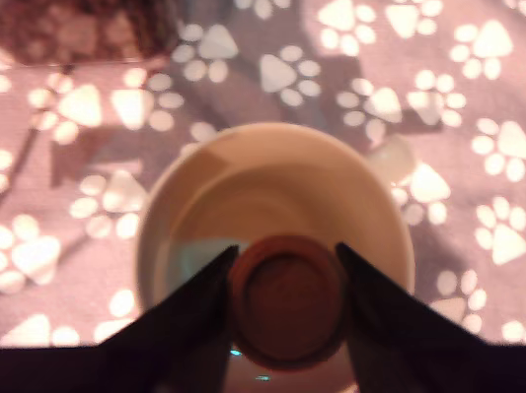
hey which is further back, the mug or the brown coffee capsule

The mug

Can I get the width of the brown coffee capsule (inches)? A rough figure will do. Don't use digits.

One inch

